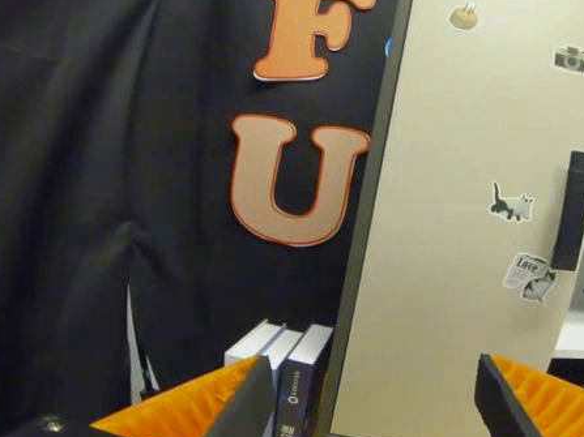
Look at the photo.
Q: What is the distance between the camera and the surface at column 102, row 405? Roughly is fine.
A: approx. 97 centimeters
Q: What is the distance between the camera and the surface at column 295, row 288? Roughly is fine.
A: approx. 99 centimeters
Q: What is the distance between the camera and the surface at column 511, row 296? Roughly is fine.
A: approx. 44 centimeters
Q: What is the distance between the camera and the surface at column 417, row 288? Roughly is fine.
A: approx. 46 centimeters
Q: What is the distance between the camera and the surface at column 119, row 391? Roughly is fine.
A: approx. 105 centimeters
